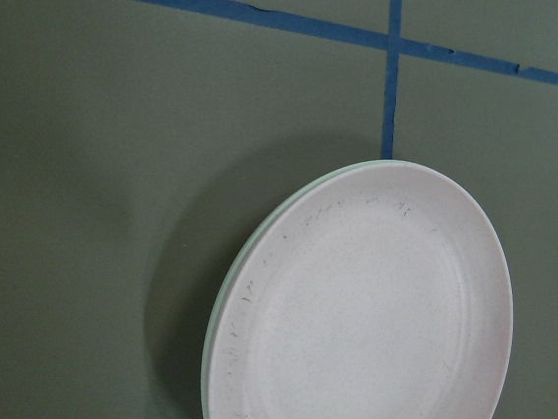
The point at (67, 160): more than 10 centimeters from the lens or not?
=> yes
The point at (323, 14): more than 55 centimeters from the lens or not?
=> no
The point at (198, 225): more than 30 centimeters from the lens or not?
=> no
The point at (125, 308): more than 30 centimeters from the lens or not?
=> no
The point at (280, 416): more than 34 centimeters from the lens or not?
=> no
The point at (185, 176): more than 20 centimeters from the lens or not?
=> yes
